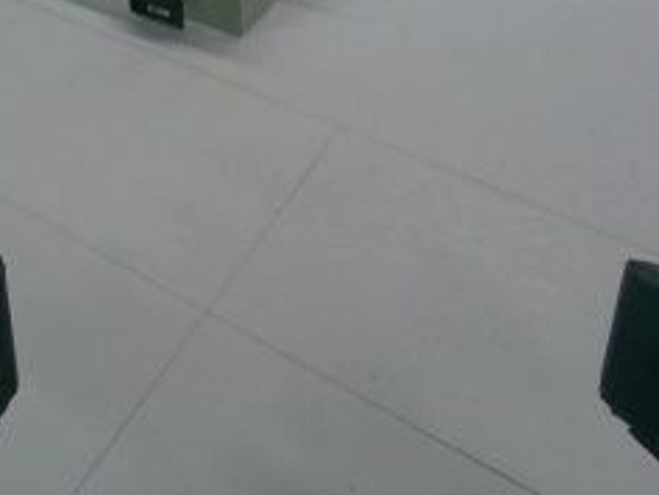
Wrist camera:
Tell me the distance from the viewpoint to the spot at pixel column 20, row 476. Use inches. 6.3
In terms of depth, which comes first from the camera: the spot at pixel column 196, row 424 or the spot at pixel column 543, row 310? spot at pixel column 196, row 424
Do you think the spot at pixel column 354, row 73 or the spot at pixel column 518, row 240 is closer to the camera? spot at pixel column 518, row 240
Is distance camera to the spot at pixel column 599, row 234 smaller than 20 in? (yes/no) yes
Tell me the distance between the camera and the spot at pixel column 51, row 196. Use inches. 8.4
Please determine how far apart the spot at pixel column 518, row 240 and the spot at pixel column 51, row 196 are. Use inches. 6.6
